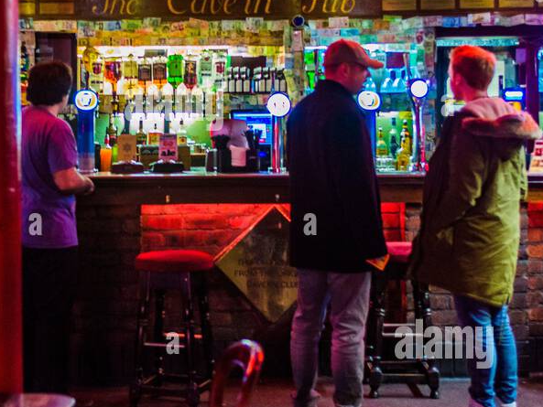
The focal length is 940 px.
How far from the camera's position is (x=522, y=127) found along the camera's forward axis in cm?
469

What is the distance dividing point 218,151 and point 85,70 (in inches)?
118

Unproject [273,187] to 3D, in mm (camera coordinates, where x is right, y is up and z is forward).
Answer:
(8, 98, 5826)

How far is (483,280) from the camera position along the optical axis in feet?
15.7

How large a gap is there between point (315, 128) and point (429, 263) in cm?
91

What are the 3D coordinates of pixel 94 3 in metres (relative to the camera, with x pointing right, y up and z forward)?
(-1.57, 1.78, 8.16)

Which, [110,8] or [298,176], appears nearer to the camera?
[298,176]

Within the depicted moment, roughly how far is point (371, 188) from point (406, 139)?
14.7ft

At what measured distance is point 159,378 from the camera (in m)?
5.43

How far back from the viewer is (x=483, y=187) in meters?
4.78

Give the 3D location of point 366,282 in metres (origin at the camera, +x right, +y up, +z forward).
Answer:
(0.47, -0.39, 4.82)

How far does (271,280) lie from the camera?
5.94 m

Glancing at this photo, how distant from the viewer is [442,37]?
359 inches

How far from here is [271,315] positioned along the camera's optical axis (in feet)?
19.5

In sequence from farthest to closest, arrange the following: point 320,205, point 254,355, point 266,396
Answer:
point 266,396 > point 320,205 > point 254,355

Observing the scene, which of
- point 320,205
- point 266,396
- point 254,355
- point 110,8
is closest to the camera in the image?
point 254,355

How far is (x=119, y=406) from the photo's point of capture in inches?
215

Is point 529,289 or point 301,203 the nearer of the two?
point 301,203

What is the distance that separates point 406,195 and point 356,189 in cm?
135

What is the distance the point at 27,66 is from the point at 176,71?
1379 mm

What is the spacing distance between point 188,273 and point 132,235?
0.62 metres

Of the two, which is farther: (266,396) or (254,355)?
(266,396)

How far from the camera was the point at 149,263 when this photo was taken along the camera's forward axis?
17.4ft
